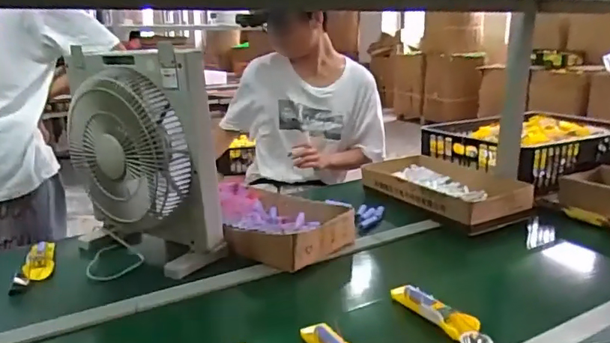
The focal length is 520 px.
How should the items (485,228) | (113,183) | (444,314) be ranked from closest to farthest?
(444,314)
(113,183)
(485,228)

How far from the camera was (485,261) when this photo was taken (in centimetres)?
129.9

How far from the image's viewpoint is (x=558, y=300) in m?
1.30

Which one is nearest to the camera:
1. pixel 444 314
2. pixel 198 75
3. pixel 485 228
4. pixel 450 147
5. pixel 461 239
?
pixel 444 314

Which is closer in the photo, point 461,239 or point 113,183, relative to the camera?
point 113,183

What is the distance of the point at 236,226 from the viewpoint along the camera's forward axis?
40.90 inches

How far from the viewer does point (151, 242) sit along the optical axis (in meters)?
1.19

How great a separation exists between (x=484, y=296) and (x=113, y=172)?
3.022ft

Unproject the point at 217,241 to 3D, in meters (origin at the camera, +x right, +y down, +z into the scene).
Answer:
(-0.167, 0.134, 0.994)

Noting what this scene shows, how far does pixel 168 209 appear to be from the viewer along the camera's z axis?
988mm

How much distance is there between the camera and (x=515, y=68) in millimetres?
1200

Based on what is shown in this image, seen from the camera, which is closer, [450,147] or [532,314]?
[532,314]

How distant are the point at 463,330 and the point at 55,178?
1117mm

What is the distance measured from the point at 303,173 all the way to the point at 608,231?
0.82m

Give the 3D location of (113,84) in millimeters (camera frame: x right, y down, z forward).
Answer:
(-356, -162, 969)

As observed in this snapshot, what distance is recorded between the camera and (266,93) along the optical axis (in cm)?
153.4

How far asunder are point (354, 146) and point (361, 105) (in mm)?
131

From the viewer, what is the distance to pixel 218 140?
1.70 m

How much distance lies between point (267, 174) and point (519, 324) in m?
0.81

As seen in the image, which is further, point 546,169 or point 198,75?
point 546,169

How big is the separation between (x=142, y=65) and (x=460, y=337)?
2.271ft

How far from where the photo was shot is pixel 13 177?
1.28 metres

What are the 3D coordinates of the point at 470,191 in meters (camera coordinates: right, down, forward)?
(0.430, 0.051, 1.349)
